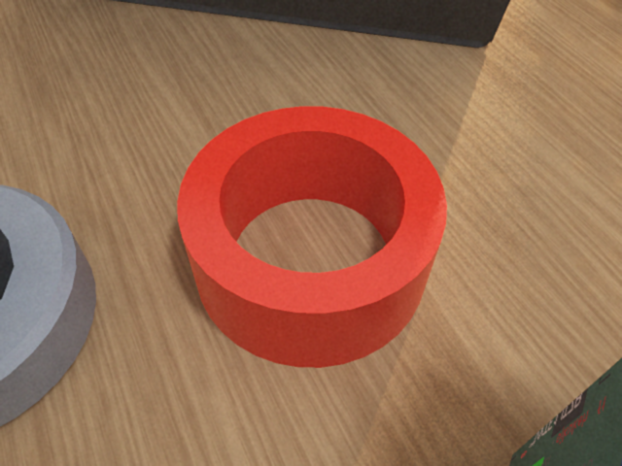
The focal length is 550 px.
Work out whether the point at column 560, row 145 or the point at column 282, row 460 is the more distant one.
point at column 560, row 145

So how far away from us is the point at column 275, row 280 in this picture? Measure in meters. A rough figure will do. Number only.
0.20

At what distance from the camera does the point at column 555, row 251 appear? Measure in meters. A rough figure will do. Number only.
0.27

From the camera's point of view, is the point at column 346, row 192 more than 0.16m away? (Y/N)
Y

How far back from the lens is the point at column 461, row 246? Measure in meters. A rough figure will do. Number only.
0.27

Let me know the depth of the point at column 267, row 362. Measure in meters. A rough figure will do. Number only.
0.23

